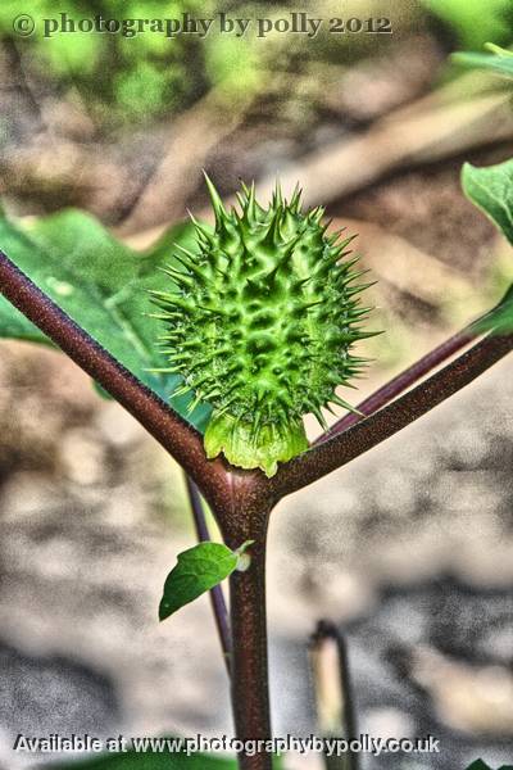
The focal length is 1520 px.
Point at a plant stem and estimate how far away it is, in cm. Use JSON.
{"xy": [250, 629], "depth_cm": 27.8}
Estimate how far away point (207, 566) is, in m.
0.256
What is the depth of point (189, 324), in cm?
27.6
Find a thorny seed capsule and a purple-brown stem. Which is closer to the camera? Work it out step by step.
Thorny seed capsule: pixel (264, 326), depth ~ 26.9 cm
Purple-brown stem: pixel (218, 589), depth ~ 33.0 cm
Depths: 26.9 < 33.0
Closer to the camera: thorny seed capsule
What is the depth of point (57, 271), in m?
0.357
